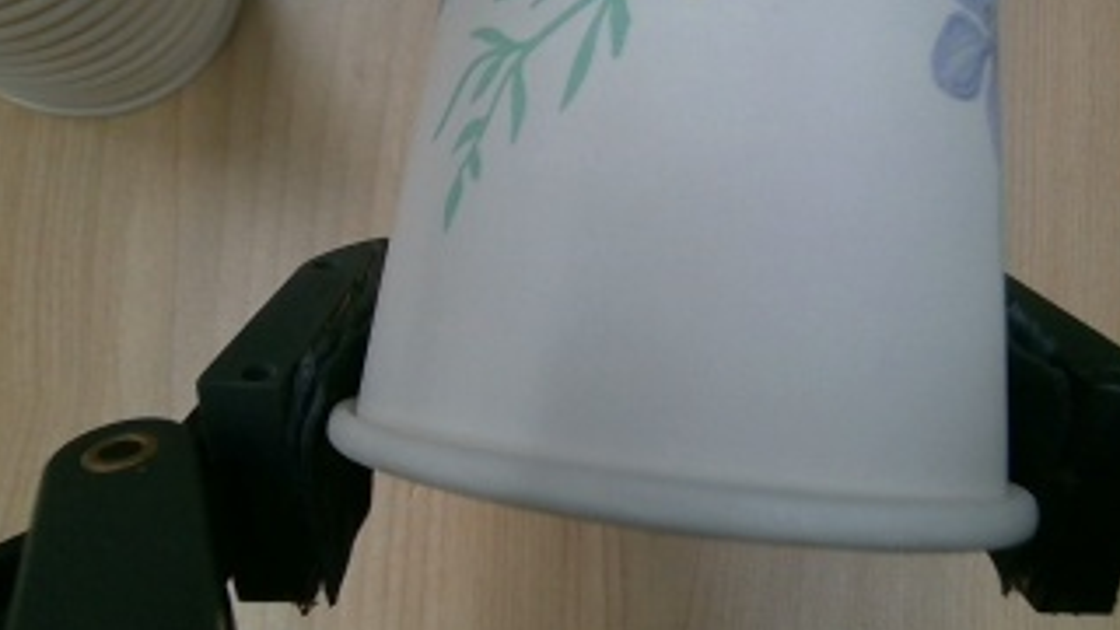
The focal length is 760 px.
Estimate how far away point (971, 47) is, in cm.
7.3
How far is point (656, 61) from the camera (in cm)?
6.6
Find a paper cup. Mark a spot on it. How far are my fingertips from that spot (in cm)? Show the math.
Where the fingertips would meet: at (630, 297), depth ≈ 11.2 cm
Paper cup: at (691, 348), depth ≈ 6.2 cm
Forward = object depth − fingertip depth = 6.2 − 11.2 = -5.0 cm
Right of the fingertips ≈ 0.1 cm
Down from the fingertips ≈ 0.3 cm
Total distance = √(forward² + right² + down²) = √((-5.0)² + 0.1² + 0.3²) = 5.0 cm
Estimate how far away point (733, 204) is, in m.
0.06
